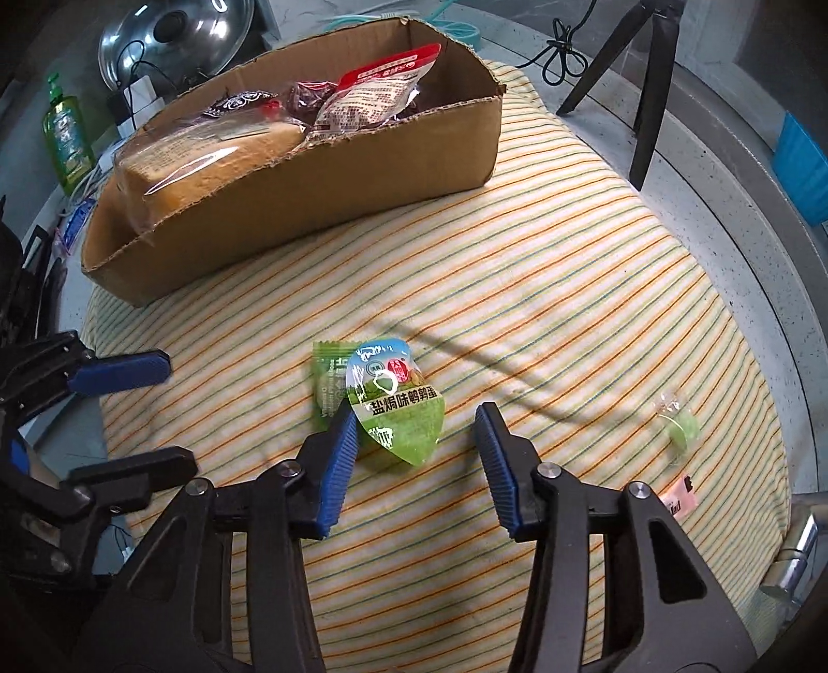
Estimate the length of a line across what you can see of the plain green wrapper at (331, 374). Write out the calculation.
Physical span ≈ 3.5 cm
Opposite edges: (325, 418), (337, 340)
Apparent span = √((337 − 325)² + (418 − 340)²) = 79 px
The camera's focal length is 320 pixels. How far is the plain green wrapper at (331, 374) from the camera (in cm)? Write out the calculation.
Distance from the camera = focal length × physical span / apparent span = 320 × 3.5 / 79 = 14.2 cm
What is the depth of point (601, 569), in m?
0.096
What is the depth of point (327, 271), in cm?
15.9
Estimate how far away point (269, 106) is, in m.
0.150
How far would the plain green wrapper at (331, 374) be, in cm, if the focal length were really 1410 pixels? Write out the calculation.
Distance from the camera = focal length × physical span / apparent span = 1410 × 3.5 / 79 = 62.5 cm
